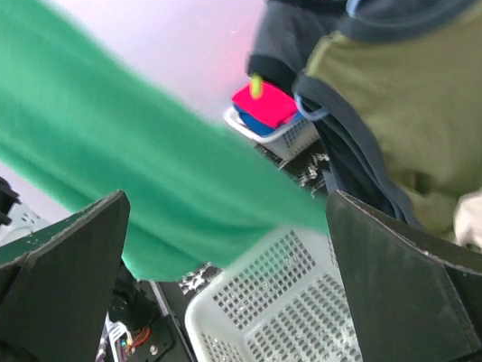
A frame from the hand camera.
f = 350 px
(1) Which way, left or right, should the green fabric at (432, 95) be pushed, as seen from the camera, to bring it to the middle of the picture? Answer in JSON.
Solution: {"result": "left"}
(2) Suppose a robot must pull the green fabric at (432, 95), not push it, so it lines up with the image centre. Which side of the green fabric at (432, 95) should the gripper hold, left or right? Answer in JSON.
Solution: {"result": "left"}
